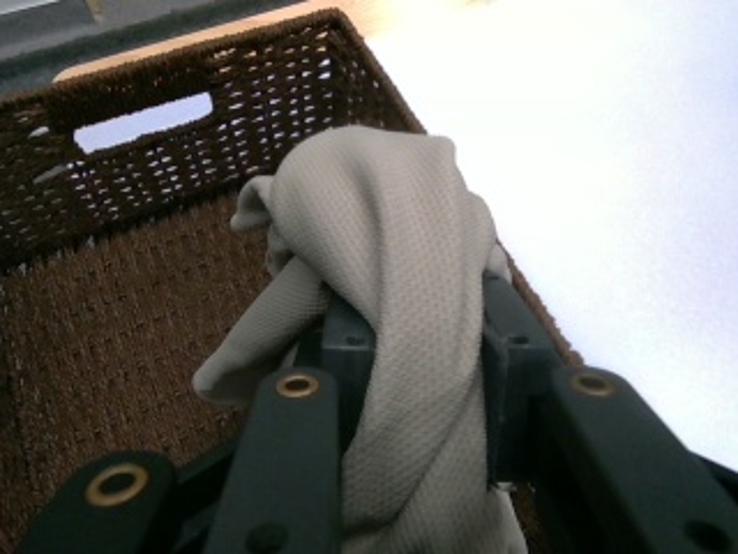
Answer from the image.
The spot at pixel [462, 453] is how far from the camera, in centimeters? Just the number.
8
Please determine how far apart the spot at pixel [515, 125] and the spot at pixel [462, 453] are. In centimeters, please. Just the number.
39
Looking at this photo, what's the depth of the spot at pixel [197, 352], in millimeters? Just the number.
310
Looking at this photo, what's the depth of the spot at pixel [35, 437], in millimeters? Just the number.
281
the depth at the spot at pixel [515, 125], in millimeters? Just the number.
422
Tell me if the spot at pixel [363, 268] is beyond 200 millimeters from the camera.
No.
